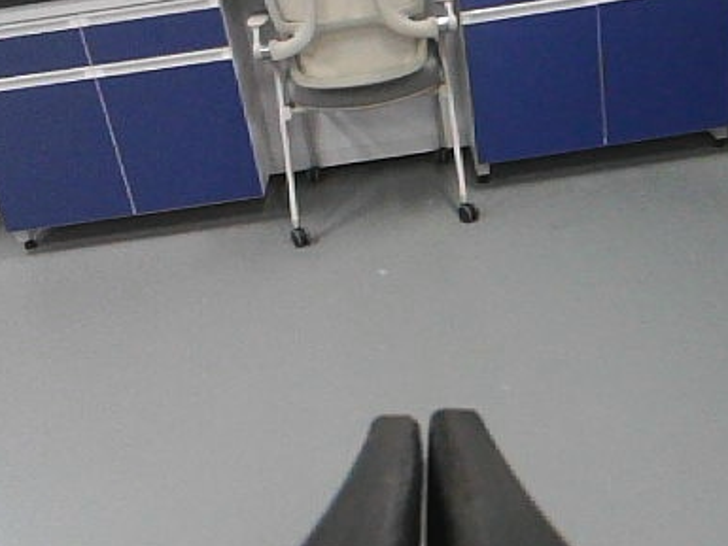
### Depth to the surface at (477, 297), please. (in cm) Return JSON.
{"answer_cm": 222.1}

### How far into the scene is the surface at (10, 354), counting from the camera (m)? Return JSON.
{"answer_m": 2.367}

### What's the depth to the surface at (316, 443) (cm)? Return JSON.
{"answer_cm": 173.3}

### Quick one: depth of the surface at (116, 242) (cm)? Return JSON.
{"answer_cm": 291.9}

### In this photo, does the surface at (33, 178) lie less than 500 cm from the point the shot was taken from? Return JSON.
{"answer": true}

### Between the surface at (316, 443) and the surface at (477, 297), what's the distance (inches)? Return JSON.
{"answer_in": 25.8}

